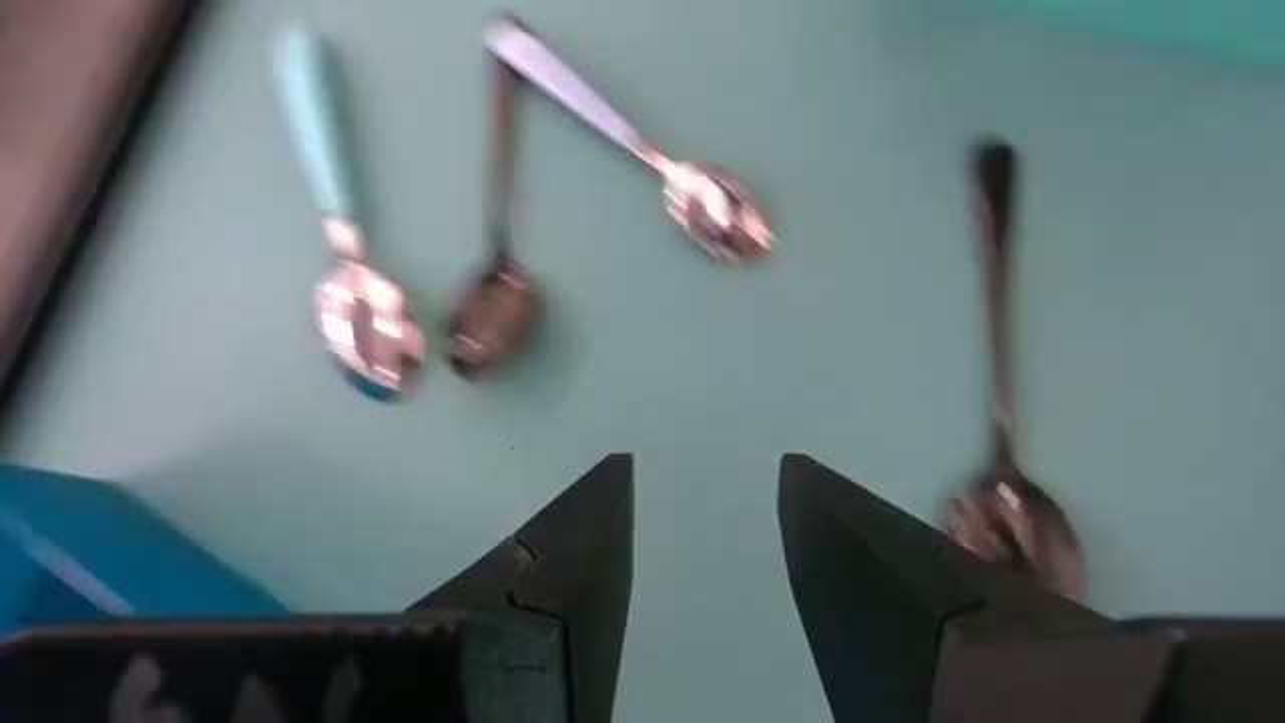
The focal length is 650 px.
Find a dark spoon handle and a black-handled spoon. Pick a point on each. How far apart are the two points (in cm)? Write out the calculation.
Dark spoon handle: pixel (992, 157), depth: about 22.7 cm
Black-handled spoon: pixel (1006, 521), depth: about 20.5 cm
Offset across the image: about 12.3 cm
Depth offset = 22.7 - 20.5 = 2.2 cm
Distance = sqrt(offset across the image^2 + depth offset^2) = sqrt(12.3^2 + 2.2^2) = 12.5 cm
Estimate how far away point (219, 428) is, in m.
0.279
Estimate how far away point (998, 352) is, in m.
0.216
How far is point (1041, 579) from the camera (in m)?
0.199
